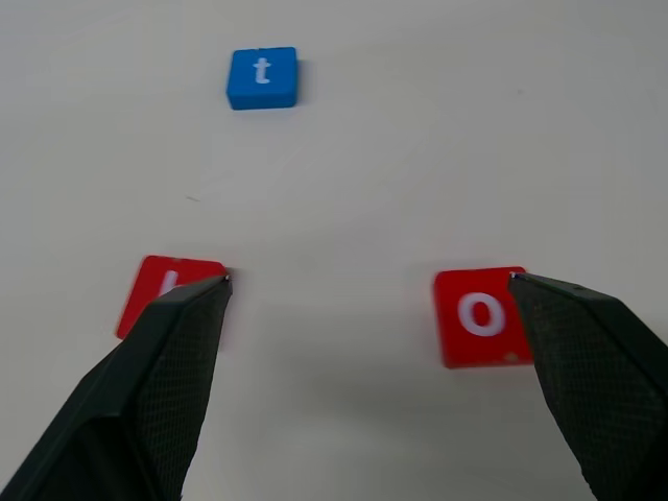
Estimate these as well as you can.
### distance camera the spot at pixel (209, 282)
approx. 0.096 m

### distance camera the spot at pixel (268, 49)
approx. 0.197 m

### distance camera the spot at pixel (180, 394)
approx. 0.070 m

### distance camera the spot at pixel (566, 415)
approx. 0.079 m

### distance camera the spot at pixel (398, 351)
approx. 0.137 m

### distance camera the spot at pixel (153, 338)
approx. 0.067 m

